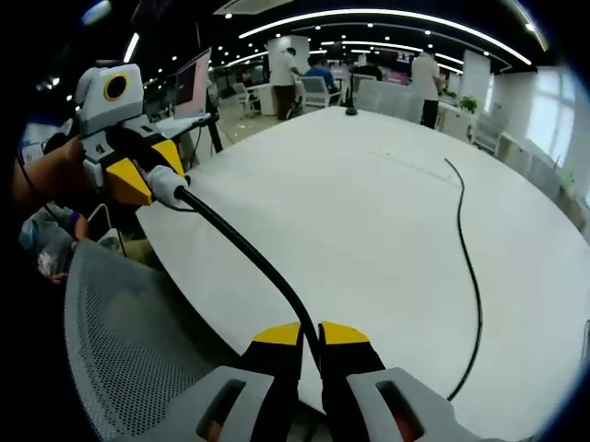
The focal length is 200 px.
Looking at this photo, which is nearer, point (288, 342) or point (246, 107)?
point (288, 342)

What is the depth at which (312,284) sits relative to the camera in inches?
9.97

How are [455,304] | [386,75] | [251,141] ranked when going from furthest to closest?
[386,75]
[251,141]
[455,304]

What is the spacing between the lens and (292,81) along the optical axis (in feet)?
9.195

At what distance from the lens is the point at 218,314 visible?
0.741ft

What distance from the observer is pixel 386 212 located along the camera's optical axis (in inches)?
13.51

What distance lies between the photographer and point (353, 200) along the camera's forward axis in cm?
37.2

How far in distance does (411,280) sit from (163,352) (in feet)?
1.112

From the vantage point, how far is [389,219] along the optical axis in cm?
32.8

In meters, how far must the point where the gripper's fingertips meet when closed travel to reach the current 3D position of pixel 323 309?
0.111

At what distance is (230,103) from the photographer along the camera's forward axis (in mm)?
4410

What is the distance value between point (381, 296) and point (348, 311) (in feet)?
0.165

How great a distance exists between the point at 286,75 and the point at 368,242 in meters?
3.671

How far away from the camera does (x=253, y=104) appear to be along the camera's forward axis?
3807 millimetres

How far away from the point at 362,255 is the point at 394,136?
1.982 feet

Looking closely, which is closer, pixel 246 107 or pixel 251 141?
pixel 251 141

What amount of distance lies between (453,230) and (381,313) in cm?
23.4

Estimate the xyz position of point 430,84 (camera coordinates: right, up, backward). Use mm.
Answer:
(1493, 1705, -1440)

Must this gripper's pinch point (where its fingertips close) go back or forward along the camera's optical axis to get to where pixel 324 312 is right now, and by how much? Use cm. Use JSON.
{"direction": "forward", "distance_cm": 9.9}

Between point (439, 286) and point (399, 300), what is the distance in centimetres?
7.3

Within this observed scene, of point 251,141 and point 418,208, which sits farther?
point 251,141

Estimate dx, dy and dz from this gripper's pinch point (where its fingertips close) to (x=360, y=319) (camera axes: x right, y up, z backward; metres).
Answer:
(0.066, -0.050, -0.087)

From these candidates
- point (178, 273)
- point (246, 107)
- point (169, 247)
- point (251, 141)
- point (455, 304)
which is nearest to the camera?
point (455, 304)

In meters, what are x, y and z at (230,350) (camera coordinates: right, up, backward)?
(-0.091, -0.154, -0.200)

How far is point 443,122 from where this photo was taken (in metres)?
2.160

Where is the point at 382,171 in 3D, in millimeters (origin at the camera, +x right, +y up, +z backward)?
(199, 144, -449)

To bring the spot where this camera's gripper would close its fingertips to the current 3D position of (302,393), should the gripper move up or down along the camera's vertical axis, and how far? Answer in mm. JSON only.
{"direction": "down", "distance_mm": 116}
